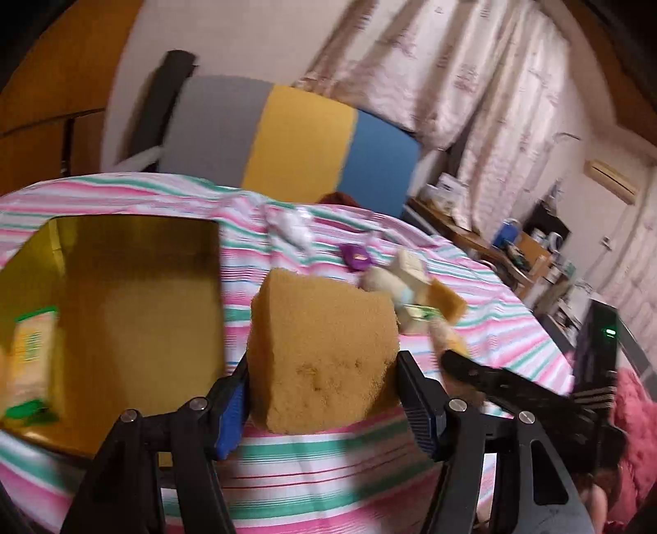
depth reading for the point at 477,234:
1.4 m.
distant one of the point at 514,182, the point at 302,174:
The point at 514,182.
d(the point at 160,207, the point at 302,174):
0.7 m.
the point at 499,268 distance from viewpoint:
1.6 m.
